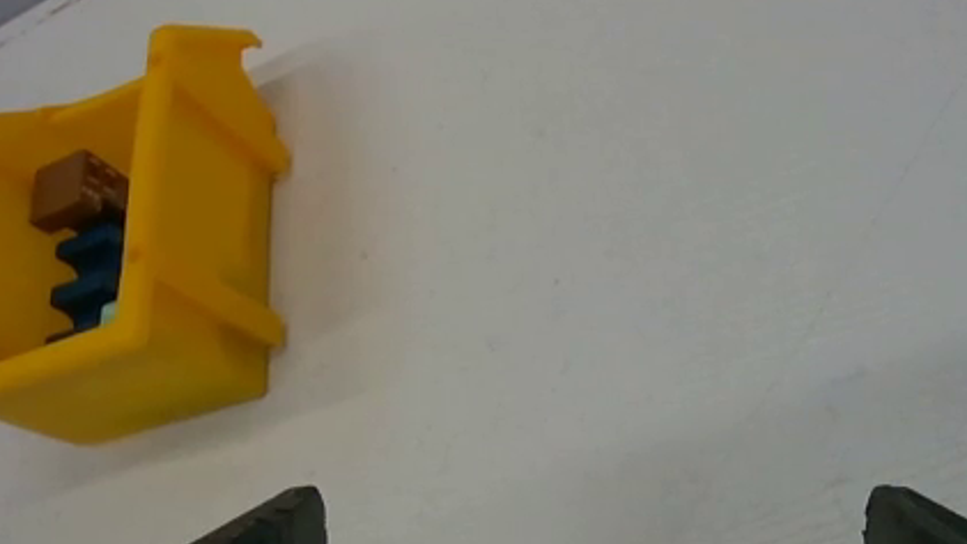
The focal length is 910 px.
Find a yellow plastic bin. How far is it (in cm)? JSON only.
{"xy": [191, 333], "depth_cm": 32.6}
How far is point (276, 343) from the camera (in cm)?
36.4
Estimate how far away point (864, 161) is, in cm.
29.7
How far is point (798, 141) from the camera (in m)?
0.309
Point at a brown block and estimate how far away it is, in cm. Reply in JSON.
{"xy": [74, 191], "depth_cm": 38.9}
